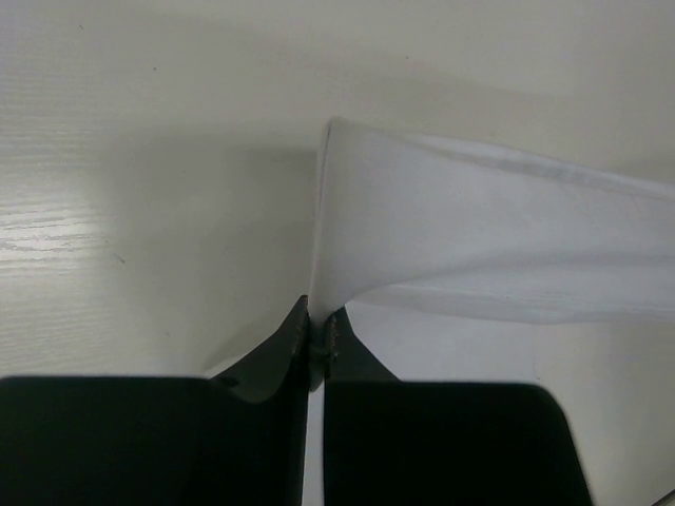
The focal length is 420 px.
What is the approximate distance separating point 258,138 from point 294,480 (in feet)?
0.737

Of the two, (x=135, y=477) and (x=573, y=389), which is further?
(x=573, y=389)

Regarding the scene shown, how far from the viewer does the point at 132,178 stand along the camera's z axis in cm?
23.1

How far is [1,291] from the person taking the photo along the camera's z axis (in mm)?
209

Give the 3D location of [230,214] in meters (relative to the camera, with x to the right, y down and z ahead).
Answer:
(-0.067, -0.026, 0.258)

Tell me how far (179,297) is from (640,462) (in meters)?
0.611

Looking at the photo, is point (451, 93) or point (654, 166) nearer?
point (451, 93)

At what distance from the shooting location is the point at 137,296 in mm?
238

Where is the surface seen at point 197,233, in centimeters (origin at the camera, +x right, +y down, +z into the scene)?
(-8.5, -1.4, 25.0)

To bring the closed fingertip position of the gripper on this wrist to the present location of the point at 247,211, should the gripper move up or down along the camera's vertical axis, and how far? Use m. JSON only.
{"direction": "up", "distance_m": 0.045}

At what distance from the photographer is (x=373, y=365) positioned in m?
0.087

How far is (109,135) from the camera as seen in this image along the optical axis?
224 mm

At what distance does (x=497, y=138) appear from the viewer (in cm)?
35.6

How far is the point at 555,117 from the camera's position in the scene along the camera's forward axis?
38.9 centimetres

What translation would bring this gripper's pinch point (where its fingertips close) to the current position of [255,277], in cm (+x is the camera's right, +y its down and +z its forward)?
(-4.7, -0.3, 12.0)

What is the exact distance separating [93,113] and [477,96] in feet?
0.921

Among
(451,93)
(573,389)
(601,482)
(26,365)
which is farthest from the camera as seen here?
(601,482)

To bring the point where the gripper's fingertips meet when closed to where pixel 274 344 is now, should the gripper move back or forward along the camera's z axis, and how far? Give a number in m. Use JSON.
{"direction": "back", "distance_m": 0.050}

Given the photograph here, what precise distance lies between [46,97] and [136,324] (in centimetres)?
12.8

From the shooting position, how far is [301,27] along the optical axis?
267 millimetres

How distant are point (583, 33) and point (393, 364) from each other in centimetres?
36.6

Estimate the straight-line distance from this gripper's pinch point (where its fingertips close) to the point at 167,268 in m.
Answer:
0.134

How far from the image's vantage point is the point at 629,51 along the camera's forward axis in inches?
17.08

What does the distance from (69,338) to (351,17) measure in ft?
0.880

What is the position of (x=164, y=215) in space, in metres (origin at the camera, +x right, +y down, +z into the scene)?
(-0.101, -0.024, 0.240)

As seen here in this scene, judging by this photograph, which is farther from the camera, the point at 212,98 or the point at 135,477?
the point at 212,98

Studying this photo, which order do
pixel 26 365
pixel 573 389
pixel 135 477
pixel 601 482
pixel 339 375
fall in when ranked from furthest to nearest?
pixel 601 482 > pixel 573 389 > pixel 26 365 > pixel 339 375 > pixel 135 477
